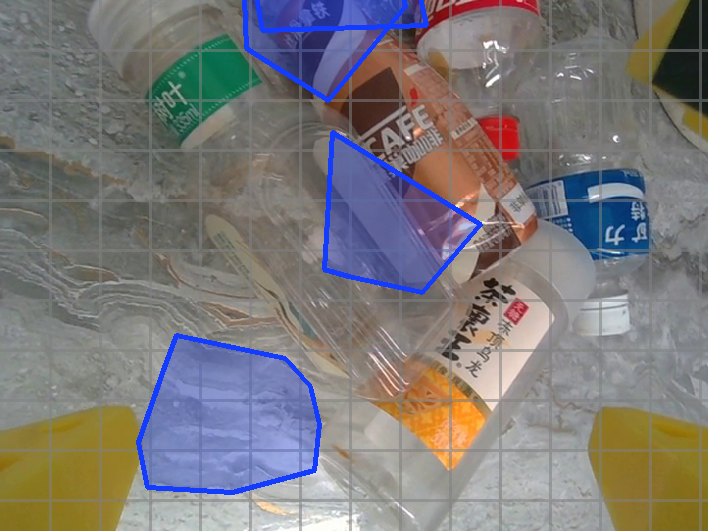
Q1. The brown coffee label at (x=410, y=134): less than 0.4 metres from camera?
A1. Yes.

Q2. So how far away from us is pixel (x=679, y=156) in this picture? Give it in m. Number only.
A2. 0.389

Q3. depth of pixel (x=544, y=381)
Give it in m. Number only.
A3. 0.277

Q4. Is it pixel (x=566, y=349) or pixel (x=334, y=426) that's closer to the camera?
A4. pixel (x=334, y=426)

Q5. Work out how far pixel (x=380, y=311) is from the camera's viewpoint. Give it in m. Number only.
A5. 0.158

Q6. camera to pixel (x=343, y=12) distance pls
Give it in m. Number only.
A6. 0.181

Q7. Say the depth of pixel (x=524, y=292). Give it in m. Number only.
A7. 0.197

